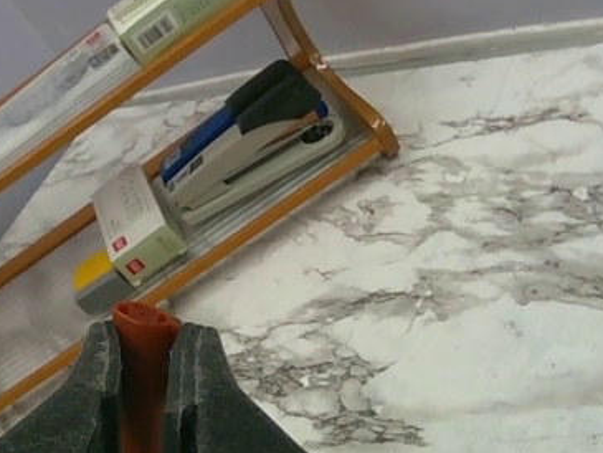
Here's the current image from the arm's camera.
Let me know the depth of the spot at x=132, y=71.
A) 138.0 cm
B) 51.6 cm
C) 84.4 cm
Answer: B) 51.6 cm
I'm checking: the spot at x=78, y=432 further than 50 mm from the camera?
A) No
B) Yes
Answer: B) Yes
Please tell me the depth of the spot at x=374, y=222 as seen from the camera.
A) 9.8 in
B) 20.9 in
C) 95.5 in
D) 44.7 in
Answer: B) 20.9 in
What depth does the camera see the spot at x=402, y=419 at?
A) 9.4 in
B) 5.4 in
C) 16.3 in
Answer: C) 16.3 in
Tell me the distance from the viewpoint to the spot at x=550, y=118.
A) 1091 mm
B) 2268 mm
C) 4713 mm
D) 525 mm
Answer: D) 525 mm
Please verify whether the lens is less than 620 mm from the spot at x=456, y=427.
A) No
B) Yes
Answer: B) Yes
